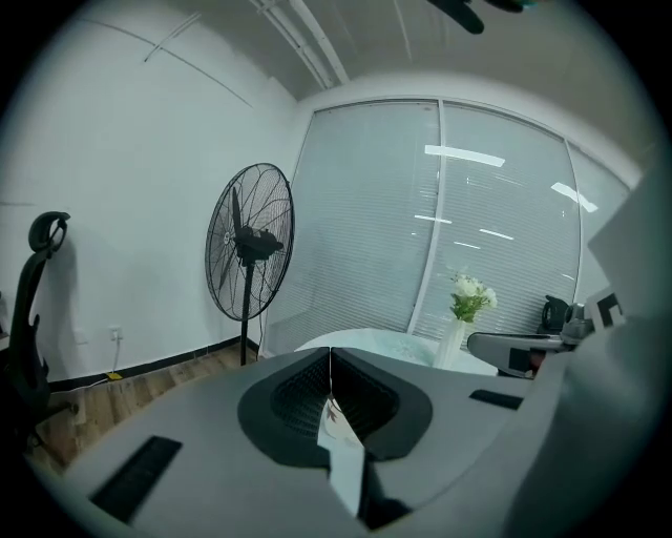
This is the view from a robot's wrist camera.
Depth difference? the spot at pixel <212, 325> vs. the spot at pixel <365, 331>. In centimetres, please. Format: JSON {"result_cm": 35.9}
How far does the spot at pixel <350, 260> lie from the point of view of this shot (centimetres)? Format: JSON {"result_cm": 101.6}
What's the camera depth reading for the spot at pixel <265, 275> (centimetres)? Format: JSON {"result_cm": 81.2}
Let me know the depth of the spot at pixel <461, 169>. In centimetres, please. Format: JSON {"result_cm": 71.8}
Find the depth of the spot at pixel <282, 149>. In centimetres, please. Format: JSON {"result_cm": 126.2}
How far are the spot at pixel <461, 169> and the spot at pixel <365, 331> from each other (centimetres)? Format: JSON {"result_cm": 110.9}
